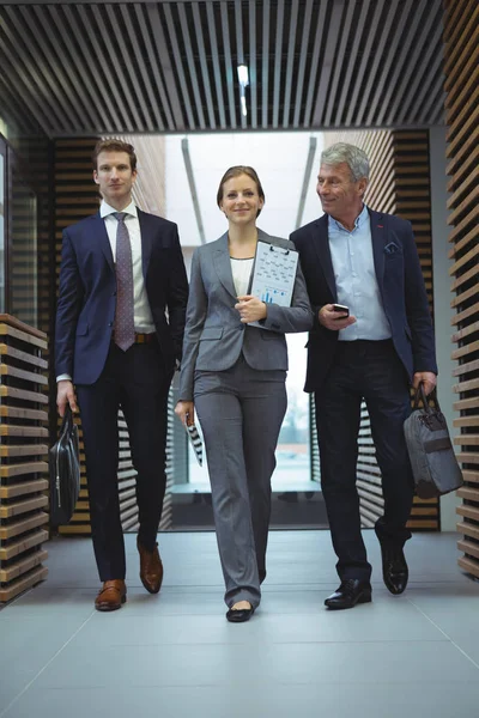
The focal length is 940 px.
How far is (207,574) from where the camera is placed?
496 cm

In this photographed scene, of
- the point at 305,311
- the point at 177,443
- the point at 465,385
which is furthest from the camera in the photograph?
the point at 177,443

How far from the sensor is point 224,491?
374 cm

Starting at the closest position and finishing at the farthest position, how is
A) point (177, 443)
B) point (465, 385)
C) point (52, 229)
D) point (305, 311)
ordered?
1. point (305, 311)
2. point (465, 385)
3. point (52, 229)
4. point (177, 443)

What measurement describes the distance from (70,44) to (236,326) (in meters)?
3.30

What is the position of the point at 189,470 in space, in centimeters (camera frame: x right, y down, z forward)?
(-87, 197, 1662)

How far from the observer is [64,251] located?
415 cm

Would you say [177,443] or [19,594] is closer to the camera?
[19,594]

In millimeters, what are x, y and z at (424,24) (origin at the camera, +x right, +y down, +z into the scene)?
(1200, -2171, 6129)

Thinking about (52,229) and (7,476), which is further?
(52,229)

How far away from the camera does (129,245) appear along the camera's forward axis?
414cm

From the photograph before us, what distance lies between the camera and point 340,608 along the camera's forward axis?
381cm

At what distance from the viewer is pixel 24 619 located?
379cm

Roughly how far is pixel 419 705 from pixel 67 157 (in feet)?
20.4

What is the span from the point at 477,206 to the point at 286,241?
1.15m

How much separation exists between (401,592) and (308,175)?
979cm

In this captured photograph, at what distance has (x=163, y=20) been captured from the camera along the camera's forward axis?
614 cm

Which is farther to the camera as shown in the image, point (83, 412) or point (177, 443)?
point (177, 443)

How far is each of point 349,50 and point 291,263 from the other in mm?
3404

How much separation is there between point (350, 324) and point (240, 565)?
1.07 metres

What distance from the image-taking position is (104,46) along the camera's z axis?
6379mm

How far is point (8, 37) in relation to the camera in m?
6.06

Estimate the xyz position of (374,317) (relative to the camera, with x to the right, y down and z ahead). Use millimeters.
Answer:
(564, -173, 3959)
